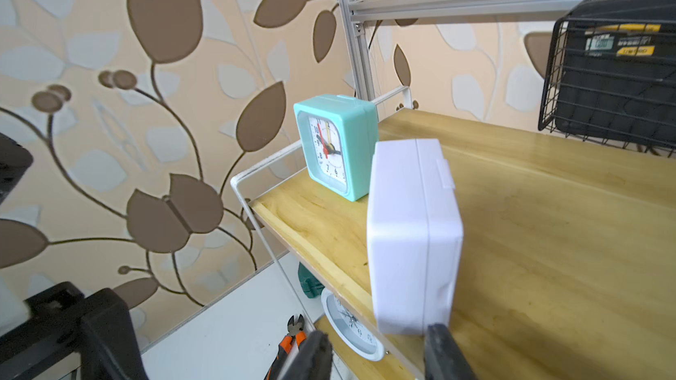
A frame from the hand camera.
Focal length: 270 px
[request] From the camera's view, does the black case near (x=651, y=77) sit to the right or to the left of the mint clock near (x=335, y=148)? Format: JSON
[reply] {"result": "right"}
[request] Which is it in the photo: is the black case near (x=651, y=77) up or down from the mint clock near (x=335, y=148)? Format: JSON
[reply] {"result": "up"}
